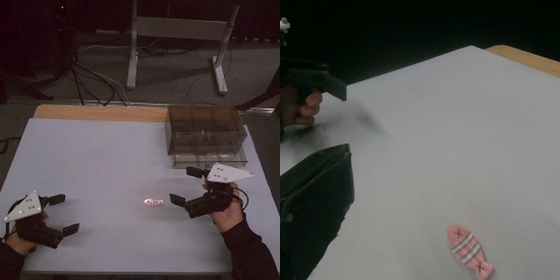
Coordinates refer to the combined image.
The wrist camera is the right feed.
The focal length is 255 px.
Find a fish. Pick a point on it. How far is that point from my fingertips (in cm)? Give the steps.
Where the fingertips would meet: at (469, 154), depth ≈ 11.2 cm
Fish: at (469, 250), depth ≈ 22.0 cm
Forward = object depth - fingertip depth = 22.0 - 11.2 = 10.8 cm
Right of the fingertips ≈ 0.8 cm
Down from the fingertips ≈ 9.0 cm
Straight-line distance = √(forward² + right² + down²) = √(10.8² + 0.8² + 9.0²) = 14.1 cm
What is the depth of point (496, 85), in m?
0.458
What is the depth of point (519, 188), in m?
0.269
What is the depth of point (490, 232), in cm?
23.1
